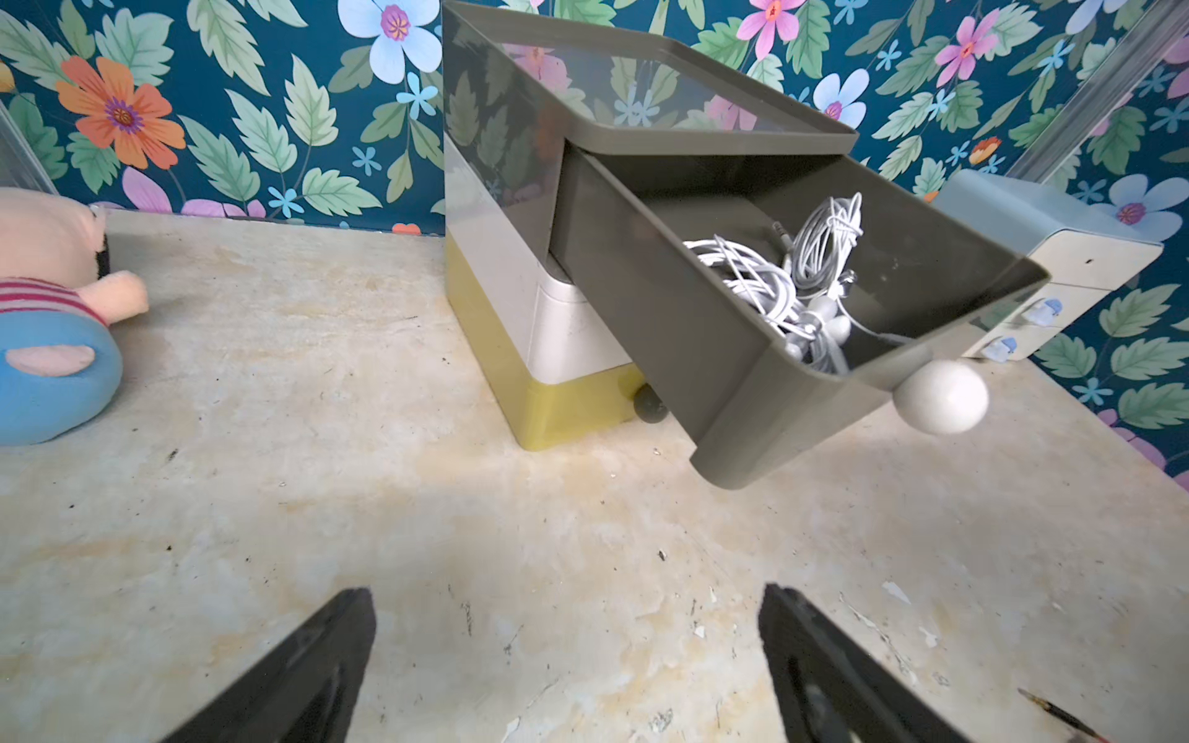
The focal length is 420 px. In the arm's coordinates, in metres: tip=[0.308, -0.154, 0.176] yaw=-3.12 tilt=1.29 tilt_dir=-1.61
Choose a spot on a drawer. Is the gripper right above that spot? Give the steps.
Drawer: at (753, 406)
Going straight down, the gripper lands at: (506, 736)
Offset right in the image ≈ 0.054 m
Offset up in the image ≈ 0.053 m
Image right, in the arm's axes = (cos(yaw), sin(yaw)) = (cos(-3.12), sin(-3.12)) = (-1.000, -0.022)
Image up, in the arm's axes = (-sin(yaw), cos(yaw)) = (0.022, -1.000)
Move = offset right × image right + offset up × image up = 0.054 × (-1.000, -0.022) + 0.053 × (0.022, -1.000) = (-0.053, -0.054) m
Target = tip + move = (0.308, -0.154) + (-0.053, -0.054) = (0.255, -0.208) m
Distance to move = √((-0.053)² + (-0.054)²) = 0.076 m
Lined up (within 0.02 m)? 0.076 ≥ 0.02, so no
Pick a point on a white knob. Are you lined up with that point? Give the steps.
White knob: at (943, 398)
Going straight down, the gripper lands at: (506, 736)
Offset right in the image ≈ 0.141 m
Offset up in the image ≈ 0.073 m
Image right, in the arm's axes = (cos(yaw), sin(yaw)) = (cos(-3.12), sin(-3.12)) = (-1.000, -0.022)
Image up, in the arm's axes = (-sin(yaw), cos(yaw)) = (0.022, -1.000)
Move = offset right × image right + offset up × image up = 0.141 × (-1.000, -0.022) + 0.073 × (0.022, -1.000) = (-0.139, -0.076) m
Target = tip + move = (0.308, -0.154) + (-0.139, -0.076) = (0.169, -0.230) m
Distance to move = √((-0.139)² + (-0.076)²) = 0.158 m
Lined up (within 0.02 m)? 0.158 ≥ 0.02, so no
